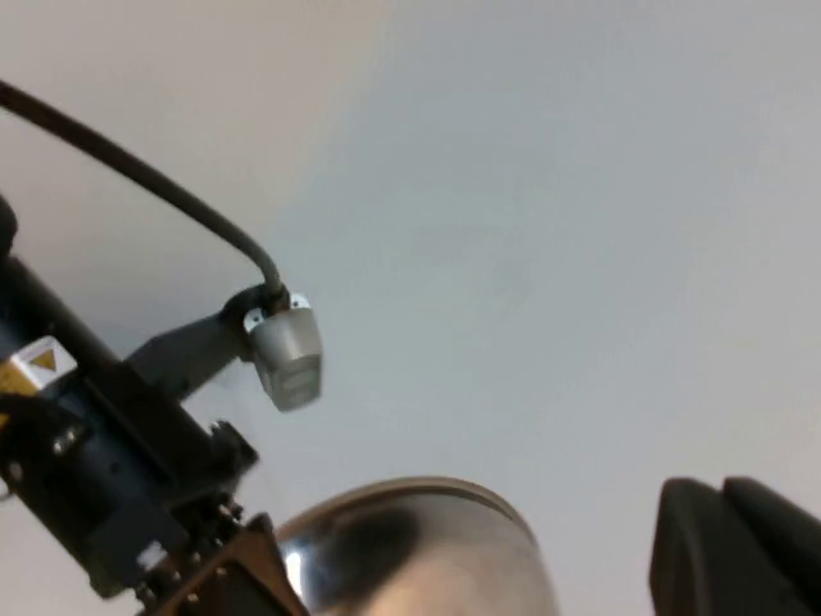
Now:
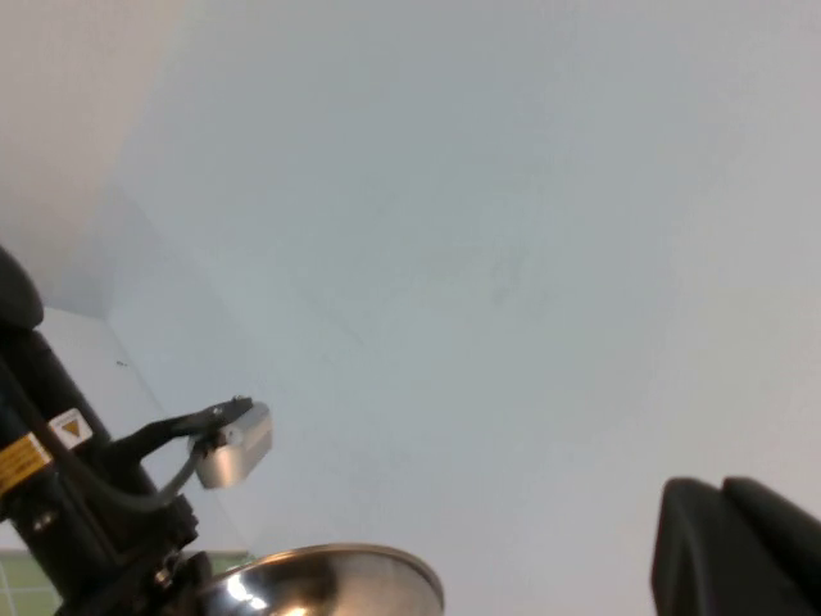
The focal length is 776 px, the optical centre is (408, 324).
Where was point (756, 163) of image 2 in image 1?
out of view
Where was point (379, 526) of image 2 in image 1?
out of view
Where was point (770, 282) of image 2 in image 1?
out of view
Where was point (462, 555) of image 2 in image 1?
out of view
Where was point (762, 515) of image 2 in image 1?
on the gripper
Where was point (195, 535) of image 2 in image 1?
on the gripper
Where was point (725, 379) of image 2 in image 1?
out of view
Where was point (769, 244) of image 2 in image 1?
out of view
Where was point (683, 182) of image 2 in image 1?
out of view
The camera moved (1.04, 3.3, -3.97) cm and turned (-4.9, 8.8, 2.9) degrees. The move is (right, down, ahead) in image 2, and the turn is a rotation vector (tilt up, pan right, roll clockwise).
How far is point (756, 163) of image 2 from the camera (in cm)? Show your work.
Same point in image 1: out of view, so can't triangulate
Depth by eye ≈ 63.8 cm
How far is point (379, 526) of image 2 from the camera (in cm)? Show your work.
Same point in image 1: out of view, so can't triangulate
Depth by eye ≈ 85.8 cm
